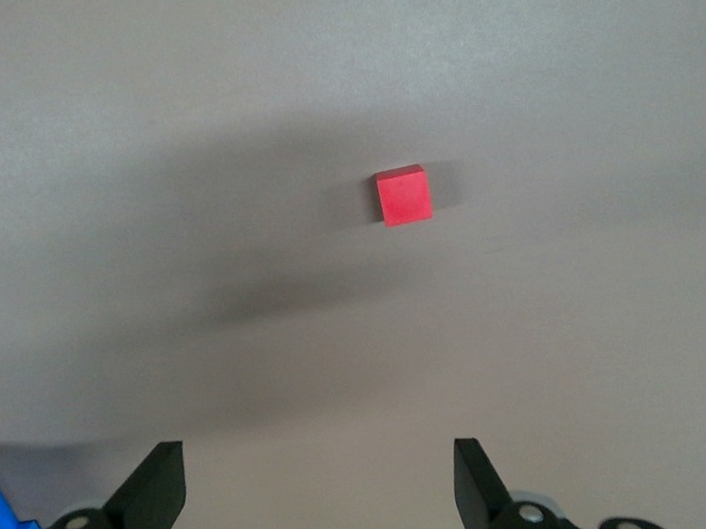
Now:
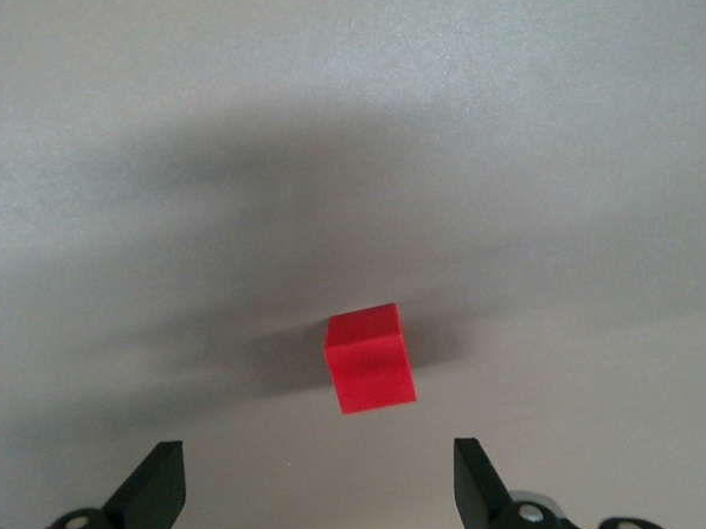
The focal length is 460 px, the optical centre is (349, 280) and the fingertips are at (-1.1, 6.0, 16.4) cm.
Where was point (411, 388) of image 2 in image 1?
[429, 210]
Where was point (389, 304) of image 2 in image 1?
[415, 164]
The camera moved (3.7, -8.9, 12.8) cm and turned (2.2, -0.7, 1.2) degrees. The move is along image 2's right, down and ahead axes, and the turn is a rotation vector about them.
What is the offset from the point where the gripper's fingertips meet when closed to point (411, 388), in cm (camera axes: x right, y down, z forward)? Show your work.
Match in image 1: (429, 210)
Lens distortion: small
With the camera's turn undone = (429, 210) rotated by (-2.2, 0.7, -1.2) degrees = (433, 226)
Disparity in y = 226 - 388 = -162 px
Pixels from centre = 226 - 280 = -54 px
Depth = (focal length × move down - pixels from centre × move ahead) / disparity = (460 × (-8.9) - (-54) × 12.8) / (-162) = (-4094 - (-691.2)) / (-162) = -3402.8 / (-162) = 21.0 cm
Right of the camera = (x - centre x) × depth / focal length = (411 - 349) × 21.0 / 460 = 2.8 cm
Down from the camera = (y - centre y) × depth / focal length = (388 - 280) × 21.0 / 460 = 4.9 cm
Offset = (right, down, depth) - fingertips = (2.8, 4.9, 21.0) - (-1.1, 6.0, 16.4) = (3.9, -1.1, 4.6) cm
Between the fingers? no
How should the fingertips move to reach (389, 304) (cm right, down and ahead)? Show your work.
Match in image 1: (415, 164)
Lens distortion: small
With the camera's turn undone = (415, 164) rotated by (-2.2, 0.7, -1.2) degrees = (418, 181)
Disparity in y = 181 - 304 = -123 px
Pixels from centre = 181 - 280 = -99 px
Depth = (focal length × move down - pixels from centre × move ahead) / disparity = (460 × (-8.9) - (-99) × 12.8) / (-123) = (-4094 - (-1267.2)) / (-123) = -2826.8 / (-123) = 23.0 cm
Right of the camera = (x - centre x) × depth / focal length = (389 - 349) × 23.0 / 460 = 2.0 cm
Down from the camera = (y - centre y) × depth / focal length = (304 - 280) × 23.0 / 460 = 1.2 cm
Offset = (right, down, depth) - fingertips = (2.0, 1.2, 23.0) - (-1.1, 6.0, 16.4) = (3.1, -4.8, 6.6) cm
Between the fingers? no
